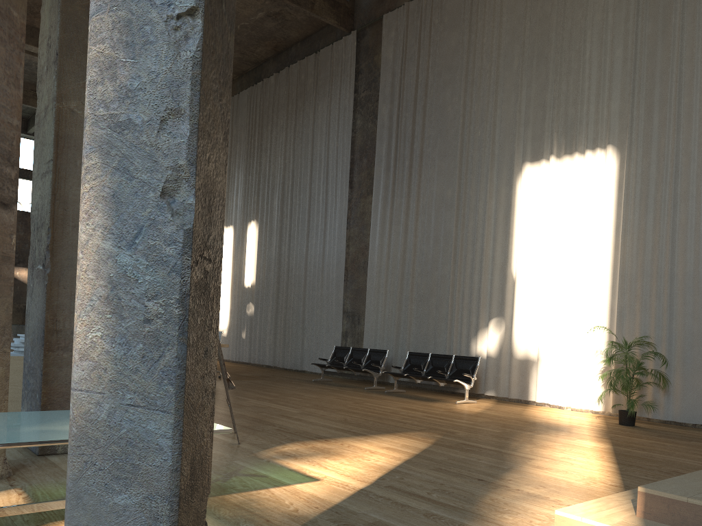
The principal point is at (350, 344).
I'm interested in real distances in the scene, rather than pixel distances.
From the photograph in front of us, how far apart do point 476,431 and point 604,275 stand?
14.0 ft

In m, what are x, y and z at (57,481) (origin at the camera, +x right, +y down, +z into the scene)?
(-1.97, 0.92, 4.04)

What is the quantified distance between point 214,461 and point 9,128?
110 inches

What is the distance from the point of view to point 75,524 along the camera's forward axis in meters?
1.67

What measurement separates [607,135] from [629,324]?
3.14 m

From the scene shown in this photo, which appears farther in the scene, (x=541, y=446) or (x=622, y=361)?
(x=622, y=361)

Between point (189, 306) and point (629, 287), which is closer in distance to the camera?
point (189, 306)

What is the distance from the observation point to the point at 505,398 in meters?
11.5

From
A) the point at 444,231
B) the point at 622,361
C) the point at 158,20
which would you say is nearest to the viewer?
the point at 158,20

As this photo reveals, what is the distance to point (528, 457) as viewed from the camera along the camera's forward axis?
5851 mm

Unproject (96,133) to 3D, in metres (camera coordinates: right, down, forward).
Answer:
(-0.70, -0.58, 1.66)

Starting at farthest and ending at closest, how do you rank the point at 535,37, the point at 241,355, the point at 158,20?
the point at 241,355 > the point at 535,37 > the point at 158,20

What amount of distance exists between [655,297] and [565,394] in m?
2.17

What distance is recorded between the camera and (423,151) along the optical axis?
43.0 feet

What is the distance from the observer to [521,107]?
11.2m

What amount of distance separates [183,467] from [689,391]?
29.6ft

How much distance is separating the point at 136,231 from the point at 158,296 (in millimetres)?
188

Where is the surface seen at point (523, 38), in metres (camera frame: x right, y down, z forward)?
(3.21, -5.69, 11.21)

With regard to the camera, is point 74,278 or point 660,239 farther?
point 660,239

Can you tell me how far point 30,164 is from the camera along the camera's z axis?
4983 cm

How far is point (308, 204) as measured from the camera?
637 inches

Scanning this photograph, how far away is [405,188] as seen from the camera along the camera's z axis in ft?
44.0

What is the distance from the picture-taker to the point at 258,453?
533 cm
